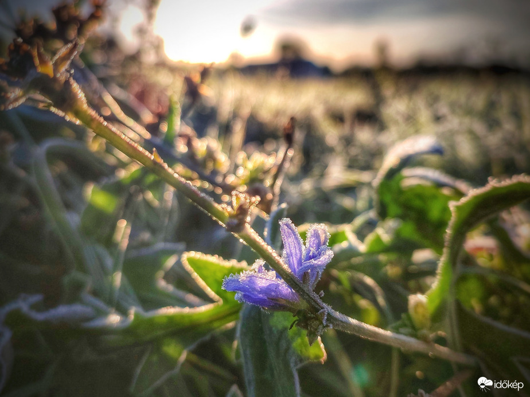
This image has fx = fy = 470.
Between the purple petal @ (x=261, y=288) and the serrated leaf @ (x=187, y=316), which is nearer the lens? Tell me briefly.
Answer:
Looks like the purple petal.
I'm about to grab the serrated leaf @ (x=187, y=316). How wide is it? A rough figure will do. Tell me briefly.
Answer:
Best guess: 3 cm.
What is the real-world size of the purple petal @ (x=261, y=288) at its longest? A rough figure will do. Tell me briefly.
Answer:
Somewhere around 2 cm.
